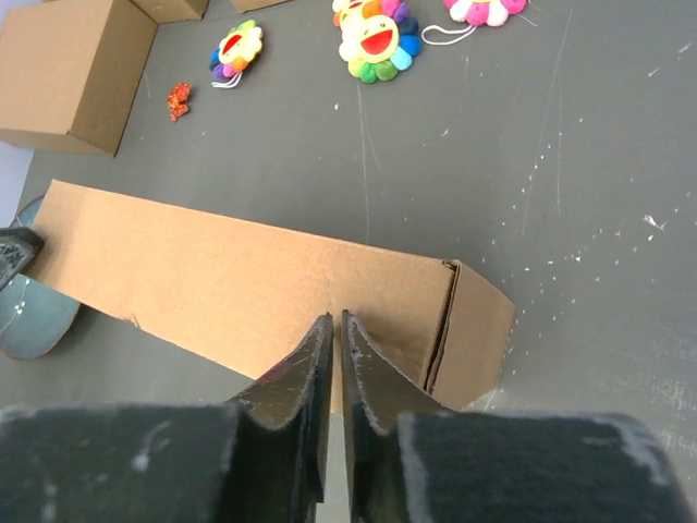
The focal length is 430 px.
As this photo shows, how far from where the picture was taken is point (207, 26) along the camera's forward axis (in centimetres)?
51.0

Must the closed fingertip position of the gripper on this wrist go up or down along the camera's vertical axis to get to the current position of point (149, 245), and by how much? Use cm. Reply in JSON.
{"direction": "up", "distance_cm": 3.0}

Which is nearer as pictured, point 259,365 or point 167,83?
point 259,365

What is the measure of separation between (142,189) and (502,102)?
0.407m

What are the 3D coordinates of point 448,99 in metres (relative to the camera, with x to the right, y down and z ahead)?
(0.083, -0.138, 0.353)

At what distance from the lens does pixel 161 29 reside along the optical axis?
550 millimetres

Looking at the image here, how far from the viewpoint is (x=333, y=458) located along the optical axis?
0.114m

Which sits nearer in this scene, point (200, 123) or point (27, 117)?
point (200, 123)

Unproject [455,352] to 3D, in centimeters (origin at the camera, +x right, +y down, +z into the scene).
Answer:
(4.2, 3.4, 16.8)

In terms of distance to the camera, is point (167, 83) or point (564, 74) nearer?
point (564, 74)

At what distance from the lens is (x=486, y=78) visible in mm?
342

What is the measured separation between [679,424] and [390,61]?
33.9cm

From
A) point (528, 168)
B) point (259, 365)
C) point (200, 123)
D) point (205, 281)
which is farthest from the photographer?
point (200, 123)

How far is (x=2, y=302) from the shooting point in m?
0.560

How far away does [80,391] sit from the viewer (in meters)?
0.487

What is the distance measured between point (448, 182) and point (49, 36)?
1.837 feet

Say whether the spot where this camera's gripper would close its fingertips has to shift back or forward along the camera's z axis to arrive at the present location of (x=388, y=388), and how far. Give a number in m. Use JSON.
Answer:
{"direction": "back", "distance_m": 0.064}

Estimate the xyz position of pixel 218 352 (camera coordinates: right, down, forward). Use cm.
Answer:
(-5.2, 3.5, 17.1)

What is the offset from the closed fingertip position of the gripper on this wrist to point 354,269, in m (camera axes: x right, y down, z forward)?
(0.006, -0.019, 0.006)

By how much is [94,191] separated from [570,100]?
12.74 inches

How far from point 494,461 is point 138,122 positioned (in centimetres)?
60.5

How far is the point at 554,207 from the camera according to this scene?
0.301m

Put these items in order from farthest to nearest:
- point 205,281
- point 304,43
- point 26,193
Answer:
point 26,193
point 304,43
point 205,281

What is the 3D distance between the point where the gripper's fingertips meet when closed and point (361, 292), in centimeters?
1.4

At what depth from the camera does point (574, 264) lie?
11.38 inches

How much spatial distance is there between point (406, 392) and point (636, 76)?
0.323 meters

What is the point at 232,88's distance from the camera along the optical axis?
0.469m
